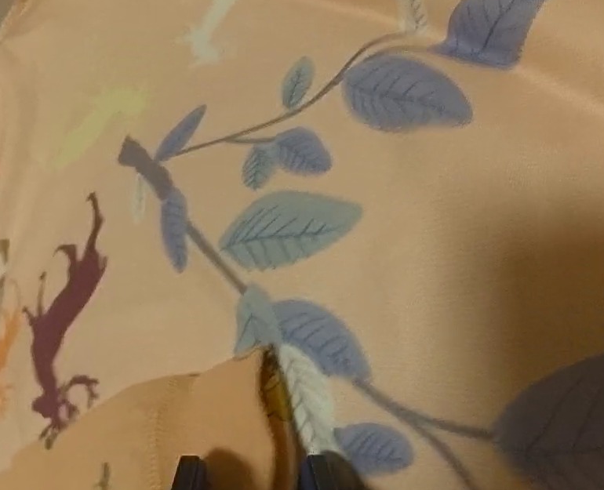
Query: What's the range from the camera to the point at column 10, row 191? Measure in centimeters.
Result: 27.8 cm.
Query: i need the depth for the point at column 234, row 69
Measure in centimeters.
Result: 19.3 cm.
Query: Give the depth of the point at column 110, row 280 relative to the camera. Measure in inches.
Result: 7.5 in.
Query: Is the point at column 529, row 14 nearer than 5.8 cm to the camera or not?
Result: No.
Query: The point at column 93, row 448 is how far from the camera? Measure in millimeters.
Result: 149 mm.
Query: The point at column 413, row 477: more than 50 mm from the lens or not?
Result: Yes.
